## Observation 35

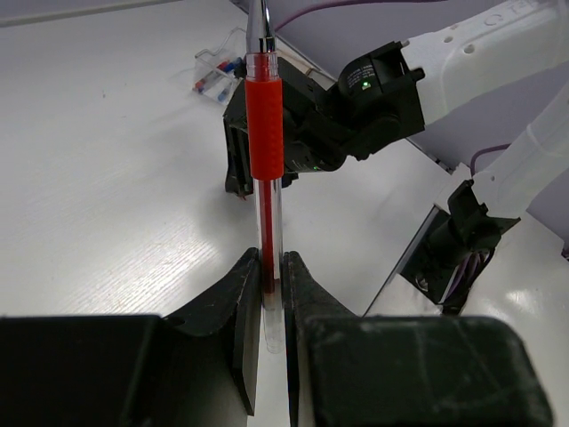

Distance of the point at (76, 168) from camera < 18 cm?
No.
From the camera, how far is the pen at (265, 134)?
10.4 cm.
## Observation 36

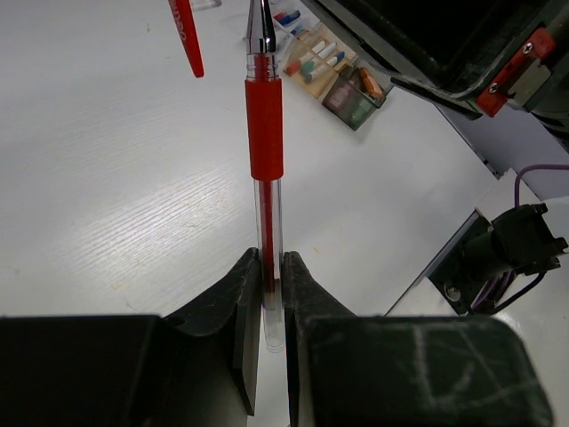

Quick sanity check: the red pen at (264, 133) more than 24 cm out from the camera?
No.
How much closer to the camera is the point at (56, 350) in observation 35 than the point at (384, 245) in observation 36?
46.6 cm.
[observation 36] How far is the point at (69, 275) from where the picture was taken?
32.0 cm.
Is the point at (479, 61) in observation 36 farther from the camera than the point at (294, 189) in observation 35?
No.
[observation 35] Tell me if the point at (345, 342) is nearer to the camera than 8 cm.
Yes.
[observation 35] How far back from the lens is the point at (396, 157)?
71.1 cm.
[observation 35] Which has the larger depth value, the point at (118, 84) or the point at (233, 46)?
The point at (233, 46).
